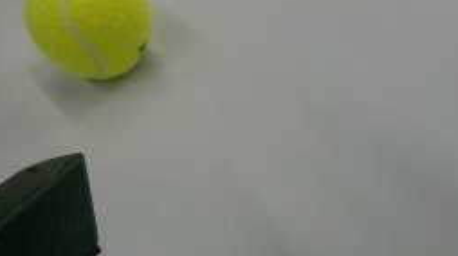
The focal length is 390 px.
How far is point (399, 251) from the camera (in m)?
0.168
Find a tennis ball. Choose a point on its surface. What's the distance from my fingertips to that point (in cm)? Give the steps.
Where the fingertips would meet: at (290, 195), depth ≈ 11.2 cm
Tennis ball: at (85, 4), depth ≈ 19.1 cm
Ahead = object depth - fingertip depth = 19.1 - 11.2 = 7.9 cm
Right of the fingertips ≈ -9.4 cm
Down from the fingertips ≈ -8.9 cm
Straight-line distance = √(ahead² + right² + down²) = √(7.9² + (-9.4)² + (-8.9)²) = 15.2 cm
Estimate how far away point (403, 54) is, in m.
0.240
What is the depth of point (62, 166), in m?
0.081
